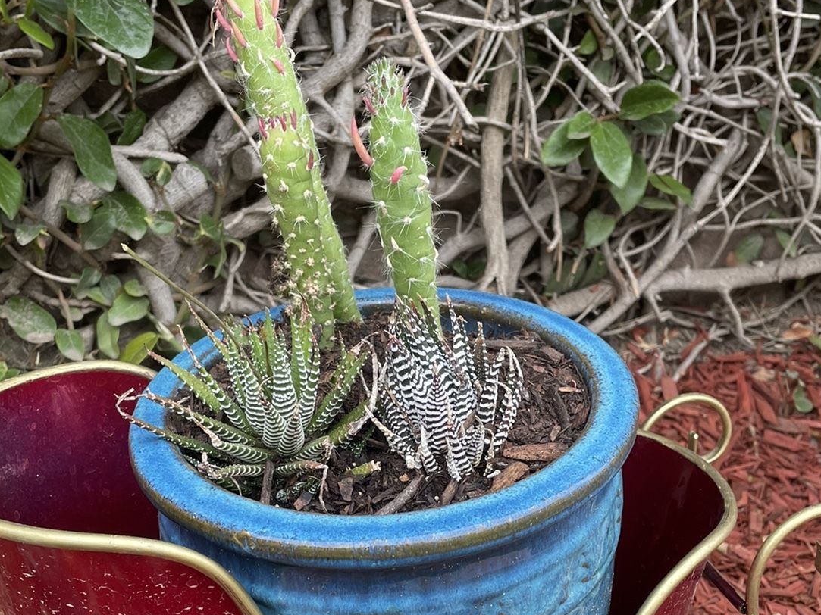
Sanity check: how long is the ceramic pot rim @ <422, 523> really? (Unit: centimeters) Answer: 18.3 cm or so.
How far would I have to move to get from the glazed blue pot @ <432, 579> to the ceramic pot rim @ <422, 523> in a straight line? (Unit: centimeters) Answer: roughly 2.4 cm
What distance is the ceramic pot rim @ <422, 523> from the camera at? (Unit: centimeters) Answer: Roughly 54.1 cm from the viewpoint.
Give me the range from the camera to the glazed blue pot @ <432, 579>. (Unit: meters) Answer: Depth: 0.551 m.
